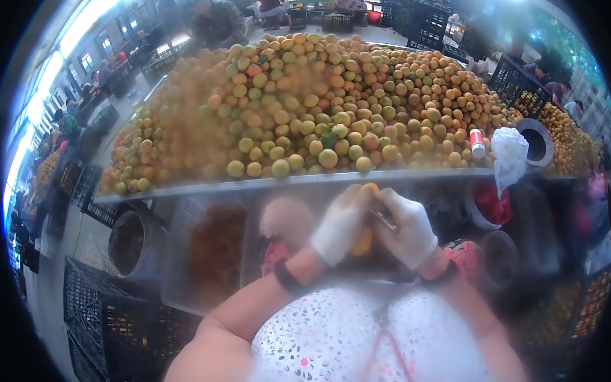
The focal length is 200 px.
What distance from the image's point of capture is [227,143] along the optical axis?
58.9 centimetres

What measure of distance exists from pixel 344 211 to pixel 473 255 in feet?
1.24

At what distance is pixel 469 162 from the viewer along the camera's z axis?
52.2 cm

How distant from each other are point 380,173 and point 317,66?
0.47 metres

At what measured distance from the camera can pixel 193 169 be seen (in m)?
0.60

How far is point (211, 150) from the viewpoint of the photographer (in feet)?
1.95

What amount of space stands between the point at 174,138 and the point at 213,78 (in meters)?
0.26

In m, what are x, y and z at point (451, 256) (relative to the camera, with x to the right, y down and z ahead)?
(0.352, 0.157, 0.381)

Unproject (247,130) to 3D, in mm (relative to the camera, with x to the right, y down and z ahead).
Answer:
(-181, -188, 596)

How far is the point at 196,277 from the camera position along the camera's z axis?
78.0 cm

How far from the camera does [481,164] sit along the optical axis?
20.16 inches

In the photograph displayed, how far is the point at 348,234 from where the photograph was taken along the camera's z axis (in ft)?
0.89

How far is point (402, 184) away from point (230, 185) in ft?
2.10

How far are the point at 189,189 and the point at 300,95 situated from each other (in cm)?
49.9

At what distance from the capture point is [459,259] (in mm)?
360

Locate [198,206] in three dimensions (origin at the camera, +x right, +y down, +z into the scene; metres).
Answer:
(-0.512, 0.071, 0.881)

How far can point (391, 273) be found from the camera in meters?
0.29
